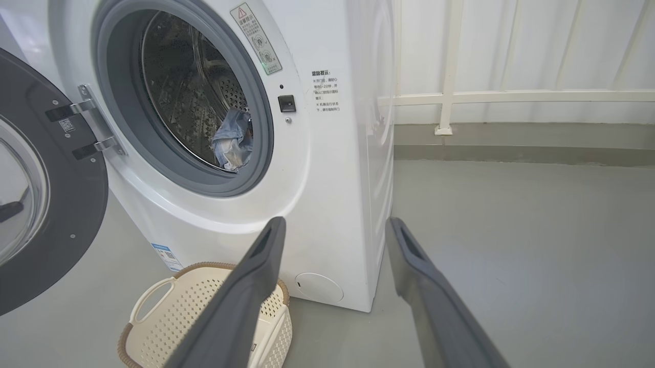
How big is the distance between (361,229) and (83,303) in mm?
809

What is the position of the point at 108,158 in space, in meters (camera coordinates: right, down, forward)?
(-0.416, -0.047, 0.468)

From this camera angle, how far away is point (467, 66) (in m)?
0.874

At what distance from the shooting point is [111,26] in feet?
1.096

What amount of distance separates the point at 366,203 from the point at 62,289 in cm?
95.0

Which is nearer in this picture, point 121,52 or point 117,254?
point 121,52

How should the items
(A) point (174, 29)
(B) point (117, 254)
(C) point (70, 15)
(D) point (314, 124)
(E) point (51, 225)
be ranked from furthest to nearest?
(B) point (117, 254)
(A) point (174, 29)
(E) point (51, 225)
(C) point (70, 15)
(D) point (314, 124)

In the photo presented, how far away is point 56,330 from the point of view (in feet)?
1.943

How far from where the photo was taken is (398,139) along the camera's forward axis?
1.021 meters

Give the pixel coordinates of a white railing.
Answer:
(450, 97)

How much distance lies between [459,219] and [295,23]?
2.169 ft

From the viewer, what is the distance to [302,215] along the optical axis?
394mm

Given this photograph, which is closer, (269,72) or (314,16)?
(314,16)

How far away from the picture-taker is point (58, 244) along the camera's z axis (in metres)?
0.402

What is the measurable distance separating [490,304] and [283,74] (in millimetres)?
565

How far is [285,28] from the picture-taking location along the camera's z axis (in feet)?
0.826

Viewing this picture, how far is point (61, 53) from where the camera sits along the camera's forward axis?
0.373 meters

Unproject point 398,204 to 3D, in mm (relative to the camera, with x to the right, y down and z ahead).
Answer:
(225, 69, 793)
